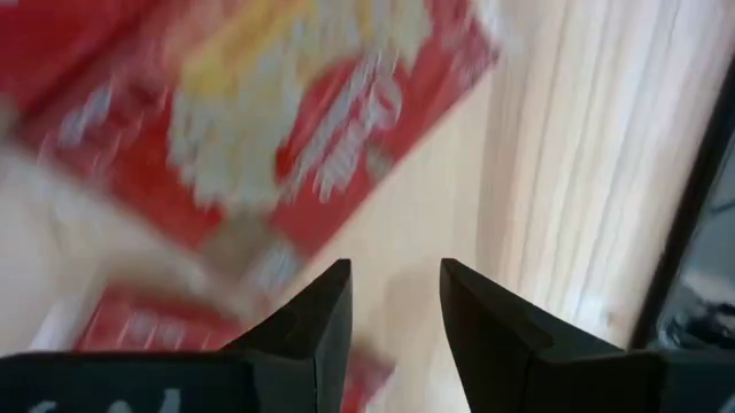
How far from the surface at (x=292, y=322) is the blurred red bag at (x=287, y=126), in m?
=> 0.093 m
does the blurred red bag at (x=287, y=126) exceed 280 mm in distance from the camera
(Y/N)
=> N
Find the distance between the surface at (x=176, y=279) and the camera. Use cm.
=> 14.7 cm
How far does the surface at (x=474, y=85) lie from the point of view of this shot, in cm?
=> 17.8 cm
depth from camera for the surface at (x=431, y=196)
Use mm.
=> 206 mm
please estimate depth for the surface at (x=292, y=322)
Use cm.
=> 6.7 cm
